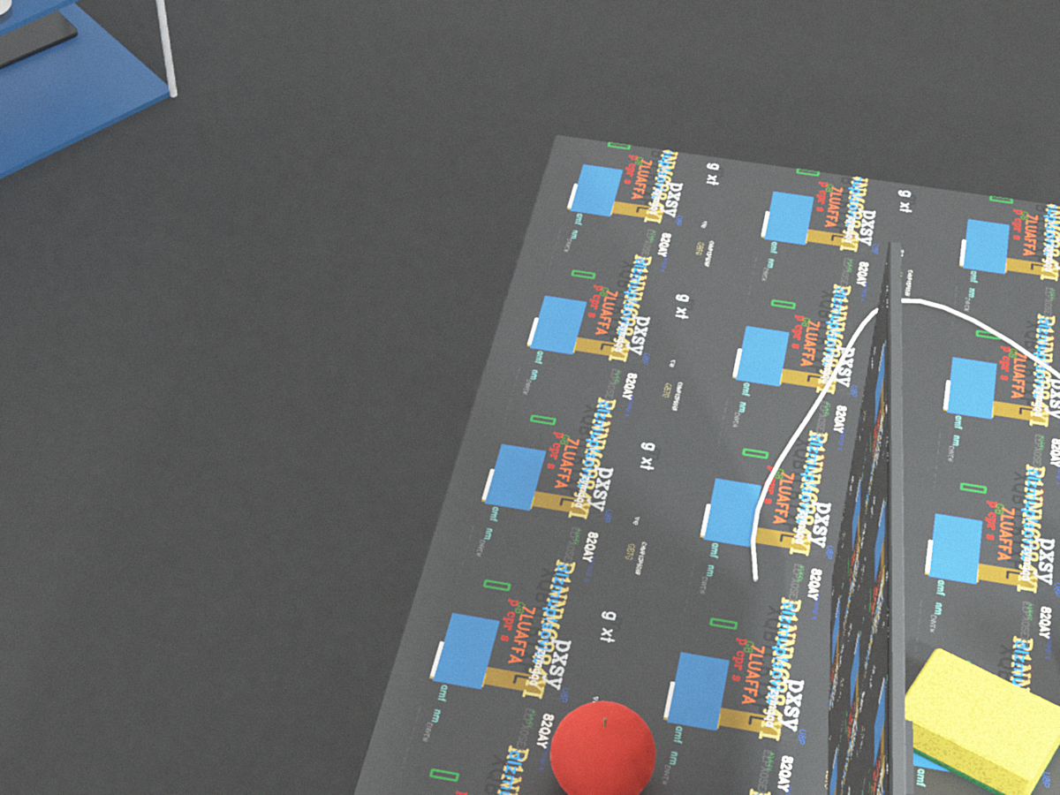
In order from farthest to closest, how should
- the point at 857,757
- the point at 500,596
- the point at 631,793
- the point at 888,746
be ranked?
the point at 500,596
the point at 631,793
the point at 857,757
the point at 888,746

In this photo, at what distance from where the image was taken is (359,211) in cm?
309.5

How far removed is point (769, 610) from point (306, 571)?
97.1 cm

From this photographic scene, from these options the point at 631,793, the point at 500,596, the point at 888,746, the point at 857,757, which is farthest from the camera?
the point at 500,596

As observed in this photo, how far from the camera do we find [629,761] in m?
1.635

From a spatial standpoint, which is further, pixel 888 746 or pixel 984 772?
pixel 984 772

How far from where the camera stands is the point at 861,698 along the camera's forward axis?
1380 millimetres

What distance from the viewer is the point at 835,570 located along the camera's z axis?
5.537ft

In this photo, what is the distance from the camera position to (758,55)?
3336mm

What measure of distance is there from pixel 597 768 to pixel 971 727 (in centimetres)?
29.0

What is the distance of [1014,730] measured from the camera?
5.516 feet

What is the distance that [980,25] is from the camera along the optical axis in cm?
338.9

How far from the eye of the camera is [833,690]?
1.608 meters

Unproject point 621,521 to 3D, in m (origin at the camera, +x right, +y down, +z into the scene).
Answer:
(0.077, 0.105, 1.871)

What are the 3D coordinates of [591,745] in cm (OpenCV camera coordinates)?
(4.5, 25.6, 163.4)

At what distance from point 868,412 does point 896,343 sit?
0.115 m

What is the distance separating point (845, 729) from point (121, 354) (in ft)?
5.357

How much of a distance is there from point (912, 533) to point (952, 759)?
23.7 centimetres

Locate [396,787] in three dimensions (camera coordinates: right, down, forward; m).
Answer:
(-0.102, 0.297, 1.691)

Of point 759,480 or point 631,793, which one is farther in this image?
point 759,480

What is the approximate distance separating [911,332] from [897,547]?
2.516ft

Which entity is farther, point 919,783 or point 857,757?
point 919,783

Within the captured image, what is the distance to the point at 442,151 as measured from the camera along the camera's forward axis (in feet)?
10.440
